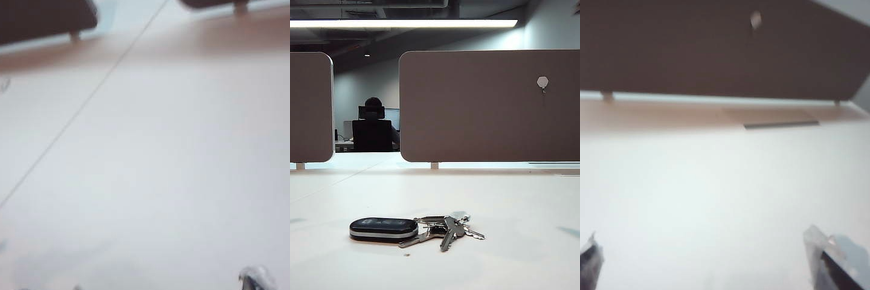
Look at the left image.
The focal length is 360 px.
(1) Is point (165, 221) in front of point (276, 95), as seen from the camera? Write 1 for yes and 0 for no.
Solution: 1
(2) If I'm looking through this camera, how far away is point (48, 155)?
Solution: 53.9 cm
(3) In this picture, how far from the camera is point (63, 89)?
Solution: 68.5 cm
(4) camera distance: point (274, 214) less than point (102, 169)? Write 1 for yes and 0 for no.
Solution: 1
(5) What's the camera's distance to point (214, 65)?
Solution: 53.3 cm
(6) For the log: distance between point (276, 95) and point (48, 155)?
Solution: 32.6 cm
